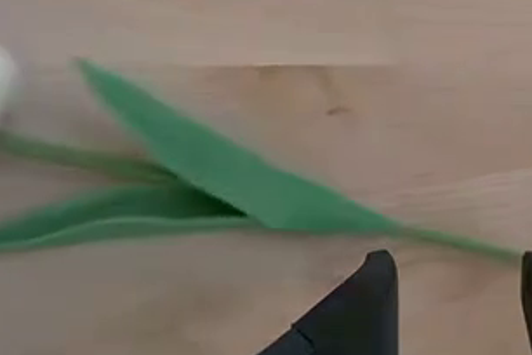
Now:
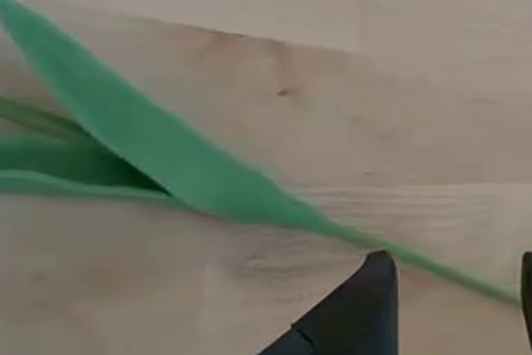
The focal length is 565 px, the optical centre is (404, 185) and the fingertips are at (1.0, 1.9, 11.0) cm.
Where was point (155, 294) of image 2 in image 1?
[253, 310]
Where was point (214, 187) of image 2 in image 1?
[286, 205]
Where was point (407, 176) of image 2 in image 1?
[460, 171]
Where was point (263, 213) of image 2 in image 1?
[332, 223]
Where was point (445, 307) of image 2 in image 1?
[507, 295]
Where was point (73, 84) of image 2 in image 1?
[156, 133]
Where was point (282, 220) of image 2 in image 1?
[350, 227]
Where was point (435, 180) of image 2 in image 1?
[487, 170]
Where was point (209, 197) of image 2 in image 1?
[283, 215]
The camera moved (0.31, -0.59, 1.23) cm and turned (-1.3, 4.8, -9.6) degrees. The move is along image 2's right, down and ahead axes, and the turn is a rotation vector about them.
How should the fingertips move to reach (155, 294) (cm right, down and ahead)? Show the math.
In image 1: (253, 310)
Lens distortion: small
With the camera's turn undone = (253, 310) rotated by (1.3, -4.8, 9.6) degrees = (184, 268)
Disparity in x = 184 − 155 = 29 px
Pixels from centre = 184 − 404 = -220 px
Depth = (focal length × move right − pixels from centre × move ahead) ÷ disparity = (565 × 0.31 − (-220) × 1.23) ÷ 29 = (175.15 − (-270.6)) ÷ 29 = 445.75 ÷ 29 = 15.4 cm
Right of the camera = (x − centre x) × depth ÷ focal length = (155 − 404) × 15.4 ÷ 565 = -6.8 cm
Down from the camera = (y − centre y) × depth ÷ focal length = (294 − 185) × 15.4 ÷ 565 = 3.0 cm
From the fingertips = (right, down, depth) − fingertips = (-6.8, 3.0, 15.4) − (1.0, 1.9, 11.0) = (-7.8, 1.1, 4.4) cm
Between the fingers? no
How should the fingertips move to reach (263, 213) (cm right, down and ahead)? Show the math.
In image 1: (332, 223)
Lens distortion: small
With the camera's turn undone = (332, 223) rotated by (1.3, -4.8, 9.6) degrees = (279, 194)
Disparity in y = 194 − 213 = -19 px
Pixels from centre = 194 − 185 = 9 px
Depth = (focal length × move down − pixels from centre × move ahead) ÷ disparity = (565 × (-0.59) − 9 × 1.23) ÷ (-19) = (-333.35 − 11.07) ÷ (-19) = -344.42 ÷ (-19) = 18.1 cm
Right of the camera = (x − centre x) × depth ÷ focal length = (263 − 404) × 18.1 ÷ 565 = -4.5 cm
Down from the camera = (y − centre y) × depth ÷ focal length = (213 − 185) × 18.1 ÷ 565 = 0.9 cm
From the fingertips = (right, down, depth) − fingertips = (-4.5, 0.9, 18.1) − (1.0, 1.9, 11.0) = (-5.5, -1.0, 7.1) cm
Between the fingers? no
